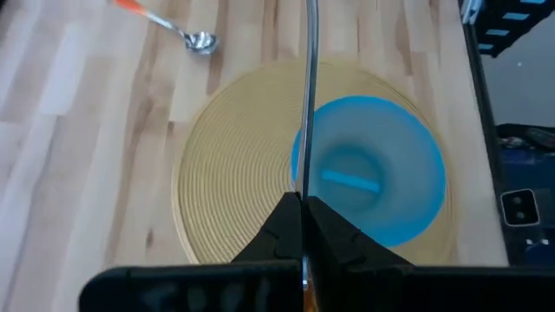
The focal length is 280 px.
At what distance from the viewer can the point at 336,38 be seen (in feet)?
1.438

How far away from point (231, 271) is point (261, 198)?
1.052ft

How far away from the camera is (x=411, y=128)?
0.331 metres

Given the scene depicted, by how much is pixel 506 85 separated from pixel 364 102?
1527 millimetres

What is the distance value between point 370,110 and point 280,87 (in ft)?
0.439

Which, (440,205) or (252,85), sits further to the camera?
(252,85)

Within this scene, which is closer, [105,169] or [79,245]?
[79,245]

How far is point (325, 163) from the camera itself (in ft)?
1.219

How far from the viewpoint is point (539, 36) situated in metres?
1.515

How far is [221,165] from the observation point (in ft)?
1.190

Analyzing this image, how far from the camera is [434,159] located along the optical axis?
318 mm

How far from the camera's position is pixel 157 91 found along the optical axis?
390 mm

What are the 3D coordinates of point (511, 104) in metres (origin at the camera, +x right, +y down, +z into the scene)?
(1.142, -0.268, 1.372)

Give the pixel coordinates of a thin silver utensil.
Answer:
(308, 95)

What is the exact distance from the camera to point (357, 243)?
0.068 m

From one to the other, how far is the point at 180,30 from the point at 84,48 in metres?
0.139

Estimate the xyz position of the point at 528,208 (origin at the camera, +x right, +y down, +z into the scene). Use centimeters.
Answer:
(29.3, 5.9, 32.8)
